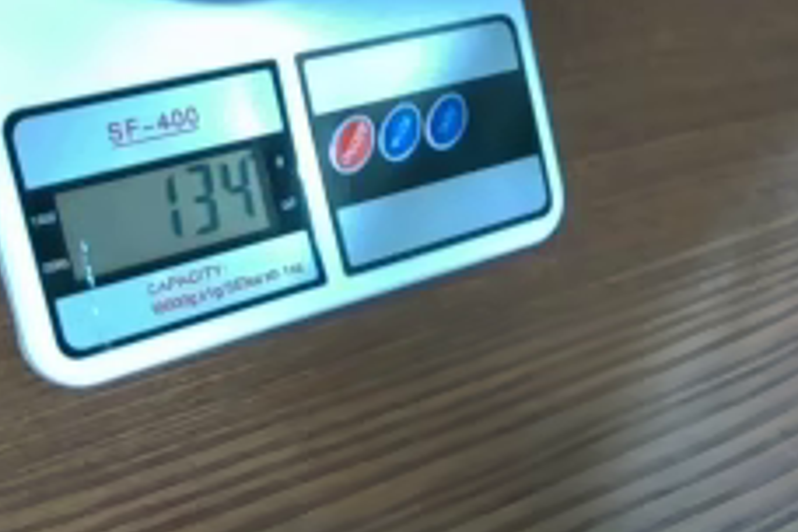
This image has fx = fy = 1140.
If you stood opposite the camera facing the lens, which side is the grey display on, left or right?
right
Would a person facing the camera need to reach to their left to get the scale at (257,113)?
no
